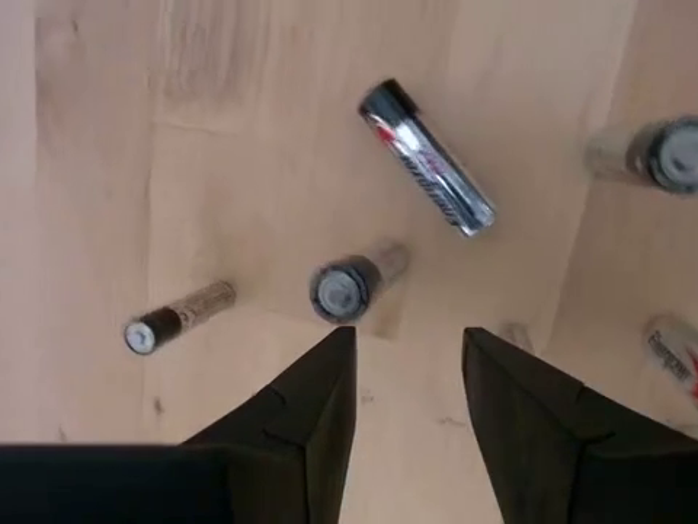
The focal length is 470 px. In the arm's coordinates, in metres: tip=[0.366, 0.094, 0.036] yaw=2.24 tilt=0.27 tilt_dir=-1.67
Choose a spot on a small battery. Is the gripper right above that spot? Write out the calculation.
Small battery: at (668, 155)
Going straight down, the gripper lands at: (433, 305)
Error right in the picture ≈ 0.045 m
Error up in the picture ≈ 0.042 m
Picture right, in the arm's axes = (cos(yaw), sin(yaw)) = (cos(2.24), sin(2.24)) = (-0.620, 0.784)
Picture up, in the arm's axes = (-sin(yaw), cos(yaw)) = (-0.784, -0.620)
Move = error right × picture right + error up × picture up = 0.045 × (-0.620, 0.784) + 0.042 × (-0.784, -0.620) = (-0.061, 0.009) m
Target = tip + move = (0.366, 0.094) + (-0.061, 0.009) = (0.305, 0.103) m
Distance to move = √((-0.061)² + 0.009²) = 0.062 m
Lined up (within 0.02 m)? 0.062 ≥ 0.02, so no
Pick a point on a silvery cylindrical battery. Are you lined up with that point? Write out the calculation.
Silvery cylindrical battery: at (390, 111)
Going straight down, the gripper lands at: (433, 305)
Error right in the picture ≈ -0.012 m
Error up in the picture ≈ 0.058 m
Picture right, in the arm's axes = (cos(yaw), sin(yaw)) = (cos(2.24), sin(2.24)) = (-0.620, 0.784)
Picture up, in the arm's axes = (-sin(yaw), cos(yaw)) = (-0.784, -0.620)
Move = error right × picture right + error up × picture up = -0.012 × (-0.620, 0.784) + 0.058 × (-0.784, -0.620) = (-0.038, -0.045) m
Target = tip + move = (0.366, 0.094) + (-0.038, -0.045) = (0.328, 0.049) m
Distance to move = √((-0.038)² + (-0.045)²) = 0.059 m
Lined up (within 0.02 m)? 0.059 ≥ 0.02, so no
